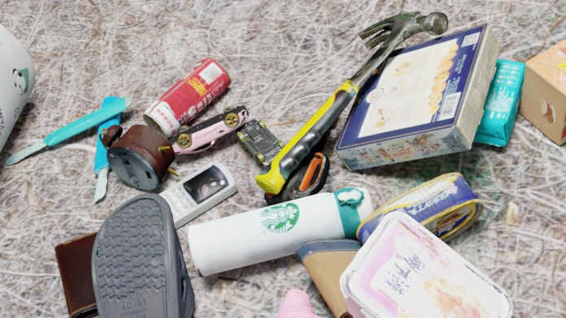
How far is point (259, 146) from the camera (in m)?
1.00
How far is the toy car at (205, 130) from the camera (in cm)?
103.9
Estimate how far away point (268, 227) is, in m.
0.87
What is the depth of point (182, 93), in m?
1.05
